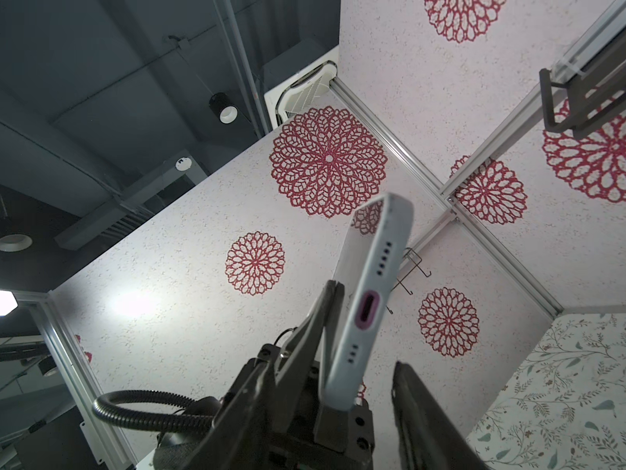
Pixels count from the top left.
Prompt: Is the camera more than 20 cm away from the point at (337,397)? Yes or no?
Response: no

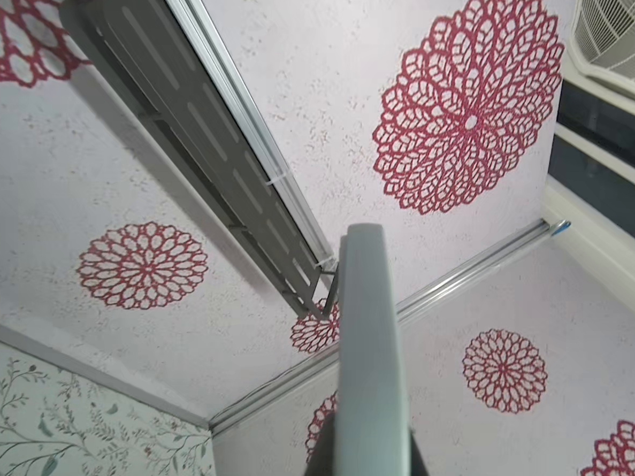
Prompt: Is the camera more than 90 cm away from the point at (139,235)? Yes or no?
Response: no

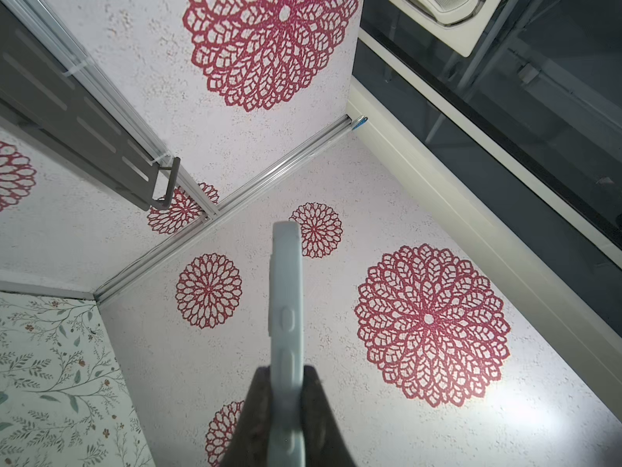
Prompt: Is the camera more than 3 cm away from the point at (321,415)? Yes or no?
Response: yes

